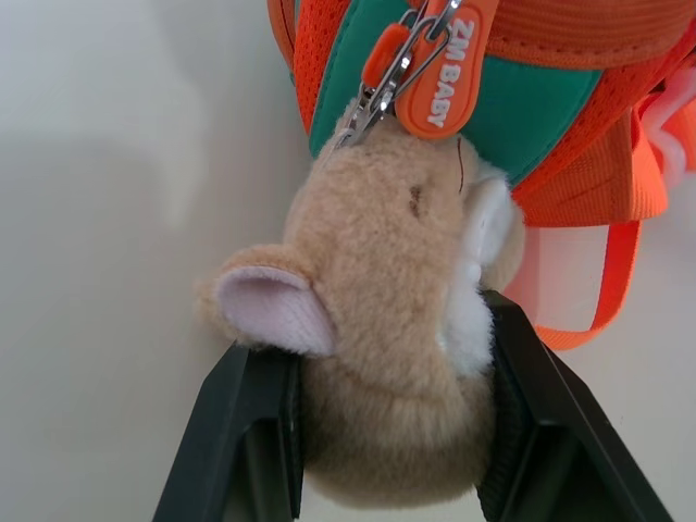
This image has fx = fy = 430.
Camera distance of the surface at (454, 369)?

about 6.7 cm

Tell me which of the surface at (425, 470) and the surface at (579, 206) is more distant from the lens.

the surface at (579, 206)

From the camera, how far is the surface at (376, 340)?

about 6.4 cm

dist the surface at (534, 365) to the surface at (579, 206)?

about 6.6 cm

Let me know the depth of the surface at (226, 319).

about 6.6 cm

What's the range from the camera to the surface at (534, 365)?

about 6.7 cm

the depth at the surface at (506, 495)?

about 6.5 cm

